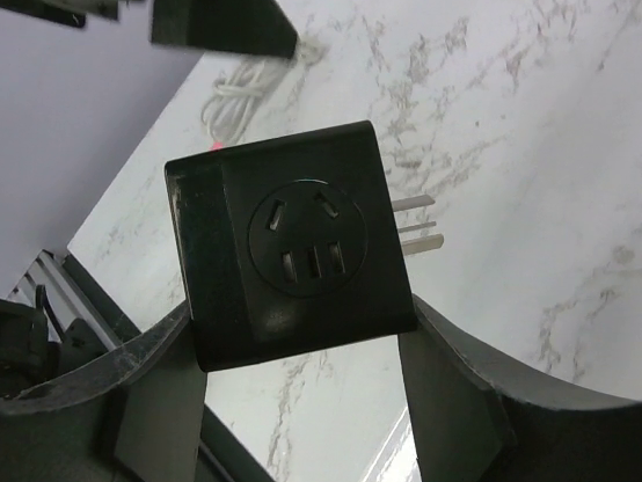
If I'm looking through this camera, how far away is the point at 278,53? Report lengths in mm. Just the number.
193
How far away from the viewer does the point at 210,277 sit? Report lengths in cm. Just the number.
12.0
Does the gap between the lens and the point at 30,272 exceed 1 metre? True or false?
False.
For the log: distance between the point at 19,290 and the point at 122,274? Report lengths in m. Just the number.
0.251
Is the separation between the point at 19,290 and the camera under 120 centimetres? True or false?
True.
